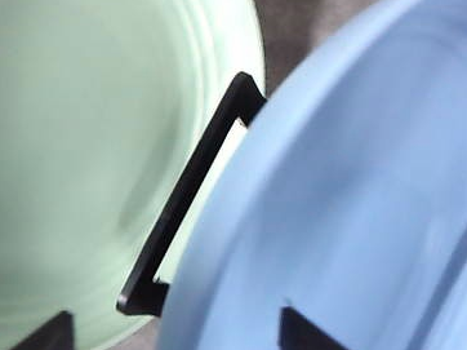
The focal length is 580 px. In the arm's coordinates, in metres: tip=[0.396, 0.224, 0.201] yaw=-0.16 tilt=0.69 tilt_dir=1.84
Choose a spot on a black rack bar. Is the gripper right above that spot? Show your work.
Black rack bar: pixel (183, 198)
Spot straight below the gripper: (177, 329)
Gap right in the picture: about -0.026 m
Gap up in the picture: about 0.050 m
Picture right, in the arm's axes = (cos(yaw), sin(yaw)) = (cos(-0.16), sin(-0.16)) = (0.987, -0.159)
Picture up, in the arm's axes = (-sin(yaw), cos(yaw)) = (0.159, 0.987)
Move = gap right * picture right + gap up * picture up = -0.026 * (0.987, -0.159) + 0.050 * (0.159, 0.987) = (-0.018, 0.053) m
Target = tip + move = (0.396, 0.224) + (-0.018, 0.053) = (0.378, 0.277) m
Length of the move = sqrt((-0.018)^2 + 0.053^2) = 0.056 m
Lined up (within 0.02 m)? 0.056 >= 0.02, so no
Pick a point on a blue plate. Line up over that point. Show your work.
Blue plate: pixel (395, 243)
Spot straight below the gripper: (177, 329)
Gap right in the picture: about 0.049 m
Gap up in the picture: about 0.030 m
Picture right, in the arm's axes = (cos(yaw), sin(yaw)) = (cos(-0.16), sin(-0.16)) = (0.987, -0.159)
Picture up, in the arm's axes = (-sin(yaw), cos(yaw)) = (0.159, 0.987)
Move = gap right * picture right + gap up * picture up = 0.049 * (0.987, -0.159) + 0.030 * (0.159, 0.987) = (0.053, 0.022) m
Target = tip + move = (0.396, 0.224) + (0.053, 0.022) = (0.449, 0.246) m
Length of the move = sqrt(0.053^2 + 0.022^2) = 0.057 m
Lined up before moving (within 0.02 m)? 0.057 >= 0.02, so no
